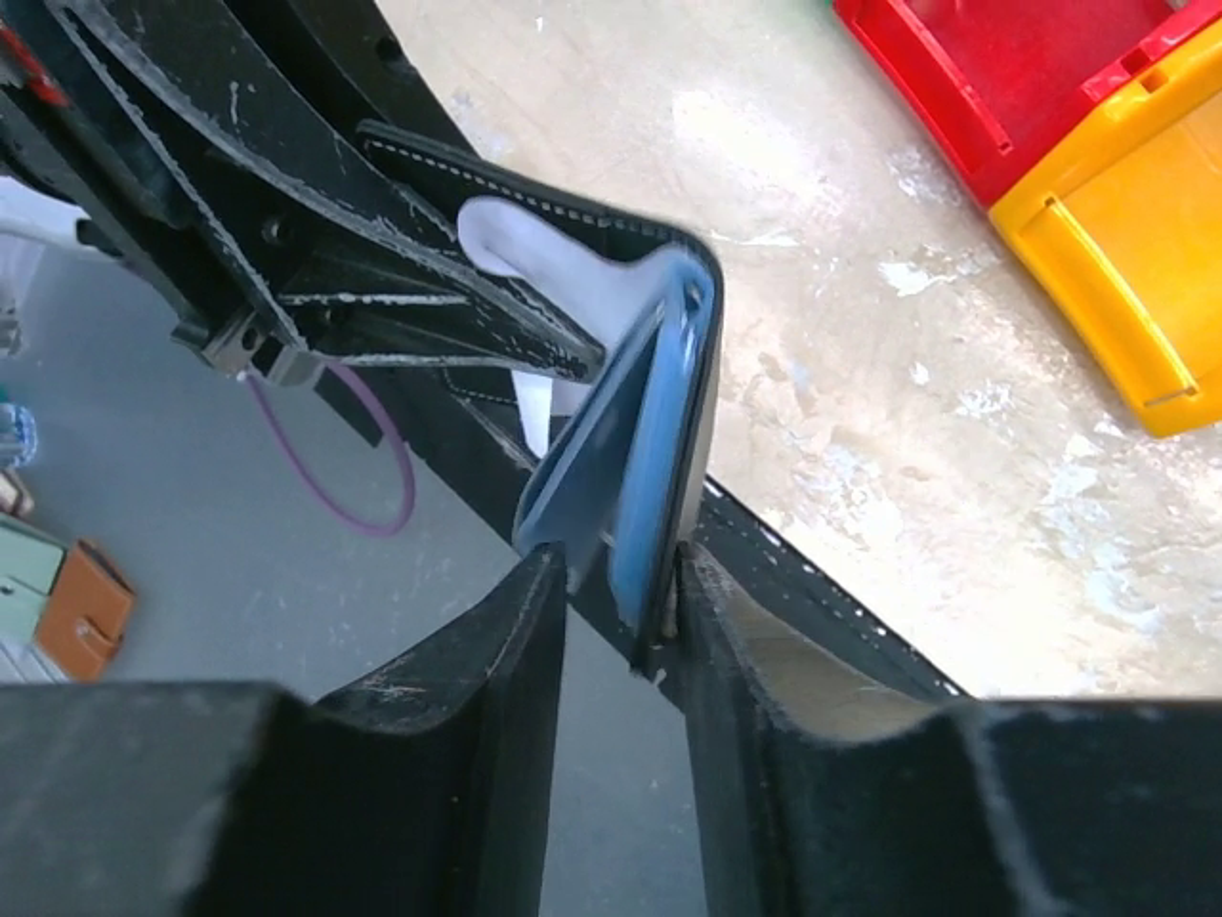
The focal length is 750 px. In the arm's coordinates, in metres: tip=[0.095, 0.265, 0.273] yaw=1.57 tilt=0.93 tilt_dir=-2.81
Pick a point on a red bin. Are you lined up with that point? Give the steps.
Red bin: at (993, 96)
Where the gripper would land if it went straight down: (619, 560)
Offset right in the picture ≈ 0.075 m
Offset up in the picture ≈ 0.186 m
Picture right, in the arm's axes = (cos(yaw), sin(yaw)) = (cos(1.57), sin(1.57)) = (0.001, 1.000)
Picture up, in the arm's axes = (-sin(yaw), cos(yaw)) = (-1.000, 0.001)
Move = offset right × picture right + offset up × picture up = 0.075 × (0.001, 1.000) + 0.186 × (-1.000, 0.001) = (-0.186, 0.075) m
Goal = tip + move = (0.095, 0.265) + (-0.186, 0.075) = (-0.091, 0.340) m
Length of the move = √((-0.186)² + 0.075²) = 0.201 m
Lined up (within 0.02 m)? 0.201 ≥ 0.02, so no
